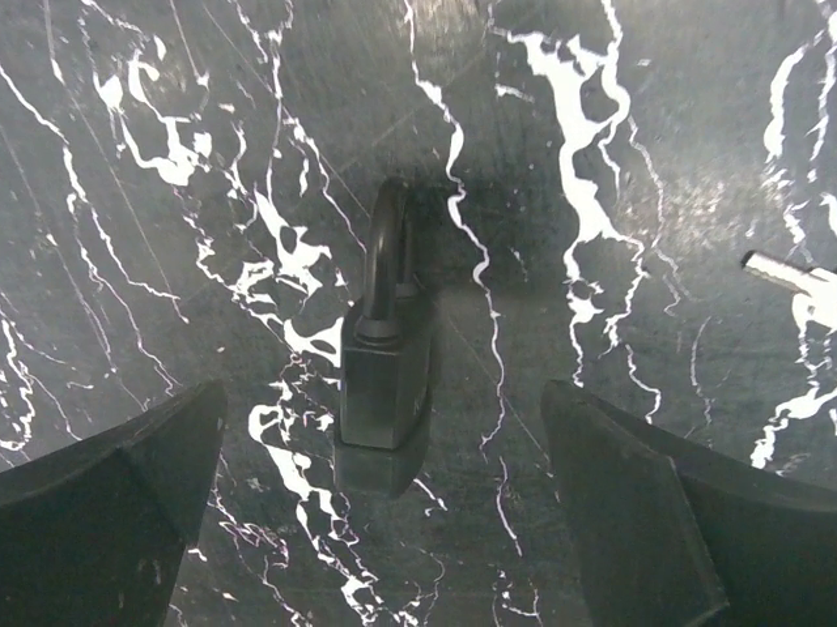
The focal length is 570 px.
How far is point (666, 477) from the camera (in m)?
0.08
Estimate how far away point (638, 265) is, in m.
0.18
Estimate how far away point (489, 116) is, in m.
0.17
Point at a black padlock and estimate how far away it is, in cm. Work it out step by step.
Pixel: (392, 314)
Endpoints: (376, 447), (402, 181)
Apparent size = √((402 − 376)² + (447 − 181)²) = 267 px
True size ≈ 7.4 cm
Distance = focal length × true size ÷ apparent size = 570 × 7.4 ÷ 267 = 15.8 cm
